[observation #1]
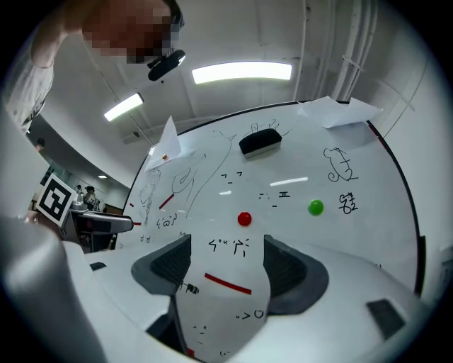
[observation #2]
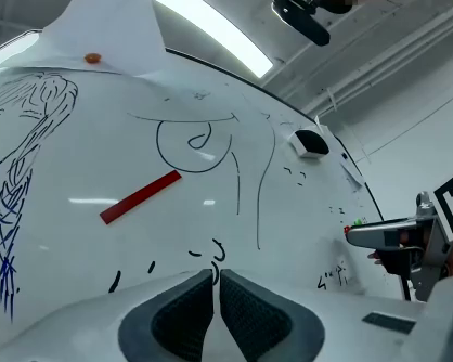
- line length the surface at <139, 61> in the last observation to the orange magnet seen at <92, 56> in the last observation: 8.4 cm.
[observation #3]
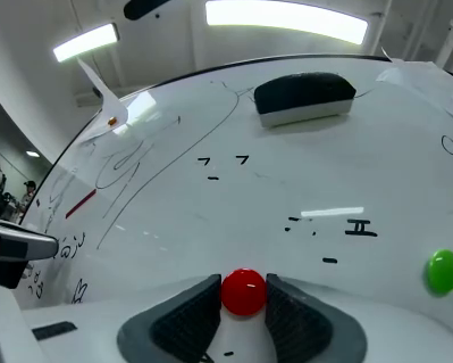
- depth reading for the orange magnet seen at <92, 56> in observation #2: 18.2 cm.
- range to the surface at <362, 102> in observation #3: 17.4 cm.
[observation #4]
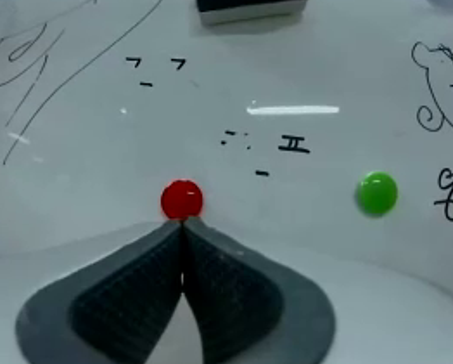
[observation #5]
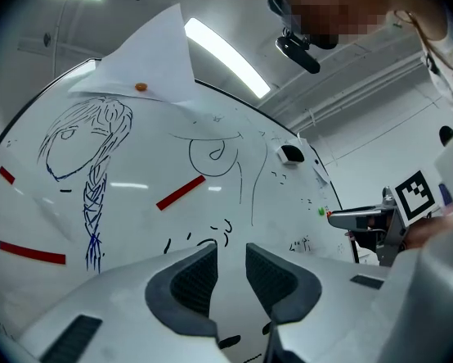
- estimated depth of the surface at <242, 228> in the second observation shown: 15.9 cm.
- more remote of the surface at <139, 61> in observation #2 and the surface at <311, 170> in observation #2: The surface at <311, 170> in observation #2.
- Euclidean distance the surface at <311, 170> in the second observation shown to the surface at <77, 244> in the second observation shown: 37.5 cm.
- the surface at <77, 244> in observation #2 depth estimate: 8.1 cm.
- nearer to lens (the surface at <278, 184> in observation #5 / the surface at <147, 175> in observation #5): The surface at <147, 175> in observation #5.
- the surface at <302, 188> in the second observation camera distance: 26.5 cm.
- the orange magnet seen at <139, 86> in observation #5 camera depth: 20.5 cm.
